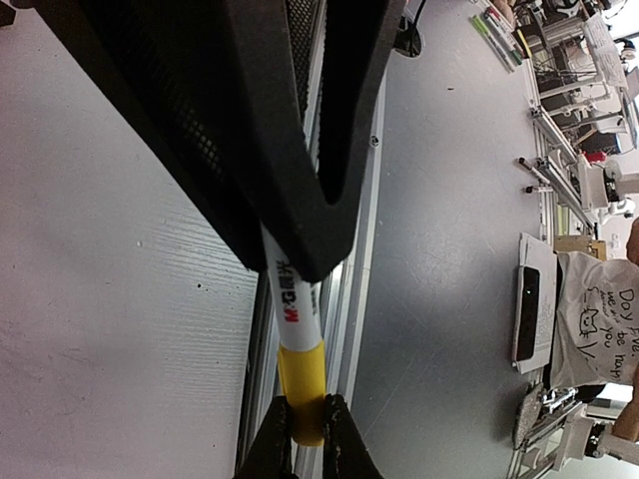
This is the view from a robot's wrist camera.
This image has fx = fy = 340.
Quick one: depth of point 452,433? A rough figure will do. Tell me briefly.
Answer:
Approximately 36 cm.
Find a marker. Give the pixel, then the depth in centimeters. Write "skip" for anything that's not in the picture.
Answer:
297,334, 7 cm
